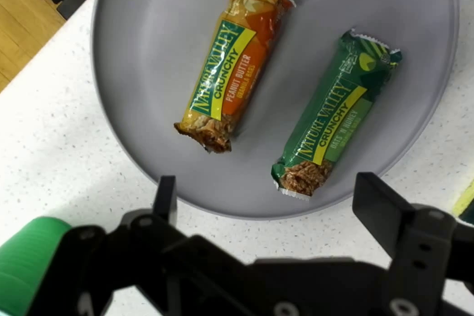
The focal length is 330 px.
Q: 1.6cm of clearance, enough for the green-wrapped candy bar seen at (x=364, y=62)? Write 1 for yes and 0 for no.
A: 0
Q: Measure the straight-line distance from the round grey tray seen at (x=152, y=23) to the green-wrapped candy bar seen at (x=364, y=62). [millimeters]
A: about 155mm
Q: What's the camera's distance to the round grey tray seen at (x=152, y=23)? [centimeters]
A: about 24.5cm
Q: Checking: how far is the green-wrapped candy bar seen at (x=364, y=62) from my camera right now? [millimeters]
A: about 233mm
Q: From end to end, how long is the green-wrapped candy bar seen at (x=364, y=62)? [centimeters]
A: about 13.5cm
